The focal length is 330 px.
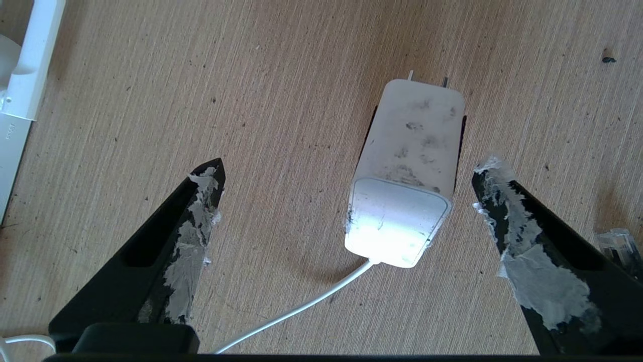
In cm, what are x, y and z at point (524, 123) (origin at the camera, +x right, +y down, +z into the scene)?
(9.2, -2.8, 14.7)

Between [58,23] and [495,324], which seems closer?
[495,324]

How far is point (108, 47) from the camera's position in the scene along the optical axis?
20.0 cm

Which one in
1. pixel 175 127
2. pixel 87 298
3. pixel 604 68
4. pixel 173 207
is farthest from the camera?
pixel 175 127

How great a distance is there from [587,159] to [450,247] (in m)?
0.069

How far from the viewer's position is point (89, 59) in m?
0.203

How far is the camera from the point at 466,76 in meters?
0.154

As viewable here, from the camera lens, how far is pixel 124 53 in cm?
19.8

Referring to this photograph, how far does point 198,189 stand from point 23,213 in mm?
197

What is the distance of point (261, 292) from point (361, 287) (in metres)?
0.053

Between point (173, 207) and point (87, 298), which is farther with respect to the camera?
point (173, 207)

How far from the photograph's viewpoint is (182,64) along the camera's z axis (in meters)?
0.189

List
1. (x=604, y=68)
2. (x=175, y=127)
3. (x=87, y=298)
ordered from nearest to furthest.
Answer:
(x=87, y=298)
(x=604, y=68)
(x=175, y=127)

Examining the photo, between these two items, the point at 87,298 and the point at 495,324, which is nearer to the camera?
the point at 87,298

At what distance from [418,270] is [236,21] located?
0.164 m

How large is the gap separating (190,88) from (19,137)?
11.2 cm

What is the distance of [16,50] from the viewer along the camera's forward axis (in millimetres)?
182

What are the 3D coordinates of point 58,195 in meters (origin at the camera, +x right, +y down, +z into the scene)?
(-0.167, 0.007, 0.205)

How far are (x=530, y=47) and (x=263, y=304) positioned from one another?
18.0 cm

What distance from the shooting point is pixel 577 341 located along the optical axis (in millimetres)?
67

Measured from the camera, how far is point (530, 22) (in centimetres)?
14.8

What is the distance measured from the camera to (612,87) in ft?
0.458

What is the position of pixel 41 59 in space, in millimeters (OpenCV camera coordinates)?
(-158, -71, 182)
